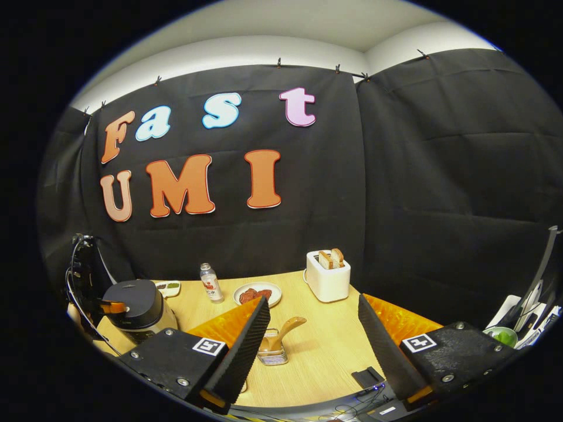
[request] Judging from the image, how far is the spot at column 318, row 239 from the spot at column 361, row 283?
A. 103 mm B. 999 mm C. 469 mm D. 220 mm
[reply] C
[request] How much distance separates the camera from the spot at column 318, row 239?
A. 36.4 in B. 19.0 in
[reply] A
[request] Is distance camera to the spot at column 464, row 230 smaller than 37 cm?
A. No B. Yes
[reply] A
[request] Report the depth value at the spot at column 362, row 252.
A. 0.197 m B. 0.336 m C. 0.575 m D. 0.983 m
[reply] D
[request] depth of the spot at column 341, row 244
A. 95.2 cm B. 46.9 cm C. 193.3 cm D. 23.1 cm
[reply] A
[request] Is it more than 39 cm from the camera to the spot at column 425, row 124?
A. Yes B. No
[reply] A
